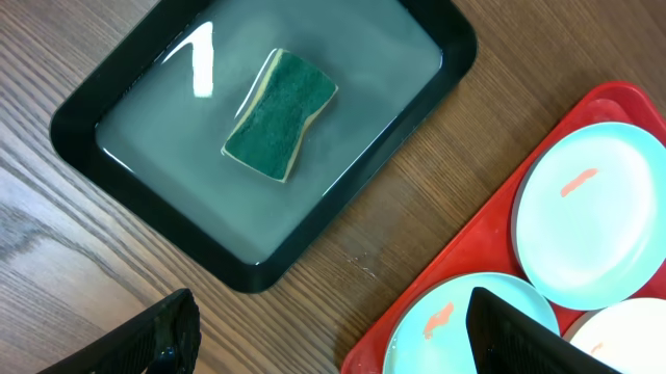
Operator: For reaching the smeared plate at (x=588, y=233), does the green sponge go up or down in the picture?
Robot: Down.
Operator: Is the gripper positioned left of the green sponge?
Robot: No.
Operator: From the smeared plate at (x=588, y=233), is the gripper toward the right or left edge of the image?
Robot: Left.
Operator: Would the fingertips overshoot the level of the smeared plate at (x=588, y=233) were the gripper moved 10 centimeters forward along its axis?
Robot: No.
